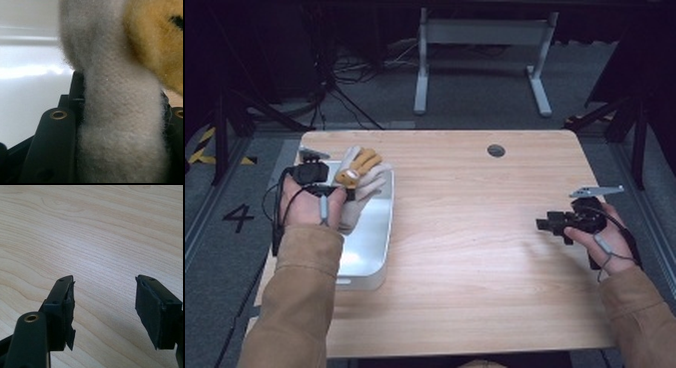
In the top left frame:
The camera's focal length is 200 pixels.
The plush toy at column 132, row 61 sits 72 millimeters from the camera.
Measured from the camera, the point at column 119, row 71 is 71 millimeters away.
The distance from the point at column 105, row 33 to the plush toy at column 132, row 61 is 14 millimeters.
